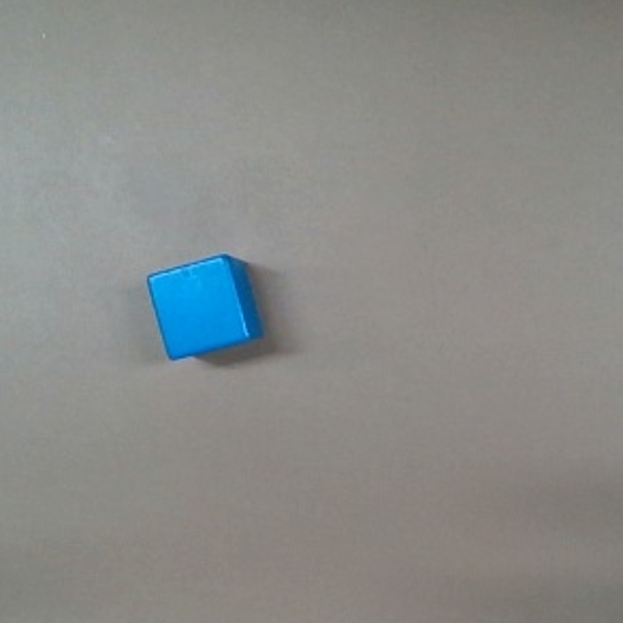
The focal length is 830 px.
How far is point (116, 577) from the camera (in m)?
0.538
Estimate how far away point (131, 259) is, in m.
0.512
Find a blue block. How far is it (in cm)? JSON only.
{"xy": [205, 299], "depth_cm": 46.5}
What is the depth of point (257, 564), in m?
0.534
